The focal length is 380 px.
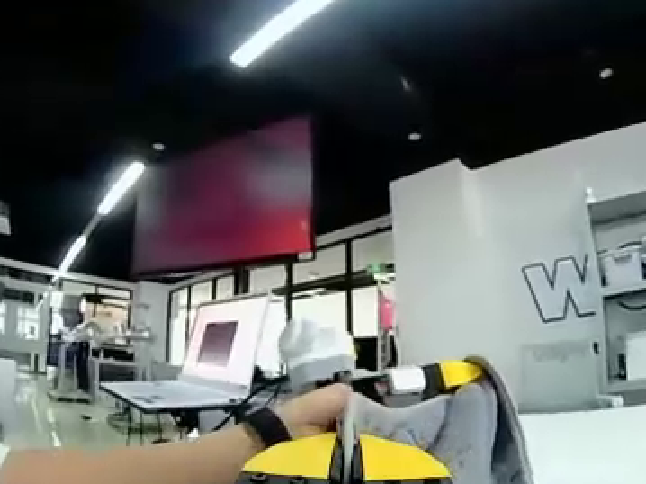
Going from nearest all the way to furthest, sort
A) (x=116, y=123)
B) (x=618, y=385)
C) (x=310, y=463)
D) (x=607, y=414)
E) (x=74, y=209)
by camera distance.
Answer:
(x=310, y=463), (x=607, y=414), (x=618, y=385), (x=116, y=123), (x=74, y=209)

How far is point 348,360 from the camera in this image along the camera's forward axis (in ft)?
1.13

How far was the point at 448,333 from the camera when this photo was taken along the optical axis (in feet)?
9.00

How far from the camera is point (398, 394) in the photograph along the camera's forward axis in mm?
319

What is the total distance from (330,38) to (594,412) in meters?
2.36

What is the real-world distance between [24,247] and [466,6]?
7.09 m

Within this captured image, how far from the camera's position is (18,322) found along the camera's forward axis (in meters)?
4.57

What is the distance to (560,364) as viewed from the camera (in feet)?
7.02

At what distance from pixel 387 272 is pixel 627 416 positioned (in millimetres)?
3206

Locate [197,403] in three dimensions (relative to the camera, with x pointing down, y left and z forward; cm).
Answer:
(31.7, 25.3, 67.7)

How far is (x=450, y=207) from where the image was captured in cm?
301.2

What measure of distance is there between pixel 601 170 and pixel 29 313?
7.56m

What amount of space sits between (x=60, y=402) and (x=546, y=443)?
5705 millimetres

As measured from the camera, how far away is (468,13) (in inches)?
72.99

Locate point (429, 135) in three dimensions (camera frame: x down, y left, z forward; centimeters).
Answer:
(-88.6, -86.9, 298.2)

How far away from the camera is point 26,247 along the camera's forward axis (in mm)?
5181

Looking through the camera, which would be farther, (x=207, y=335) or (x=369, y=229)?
(x=369, y=229)

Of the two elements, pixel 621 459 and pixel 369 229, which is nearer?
pixel 621 459

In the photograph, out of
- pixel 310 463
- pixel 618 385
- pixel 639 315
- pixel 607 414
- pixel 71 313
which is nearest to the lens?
pixel 310 463

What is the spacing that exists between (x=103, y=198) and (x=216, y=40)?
250.6 centimetres

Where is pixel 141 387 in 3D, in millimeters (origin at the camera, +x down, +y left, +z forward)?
(338, 433, 780)

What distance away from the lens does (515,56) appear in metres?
2.09

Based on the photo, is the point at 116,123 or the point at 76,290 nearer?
the point at 116,123
